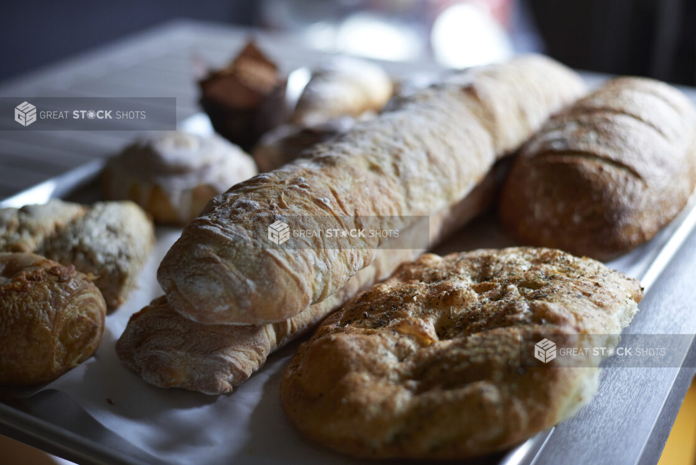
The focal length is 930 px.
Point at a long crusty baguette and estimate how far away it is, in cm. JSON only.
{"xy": [352, 188], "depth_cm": 59.1}
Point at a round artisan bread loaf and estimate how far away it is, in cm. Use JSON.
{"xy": [175, 172], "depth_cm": 69.9}
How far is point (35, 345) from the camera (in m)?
0.538
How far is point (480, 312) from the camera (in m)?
0.528
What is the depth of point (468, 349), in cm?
49.9
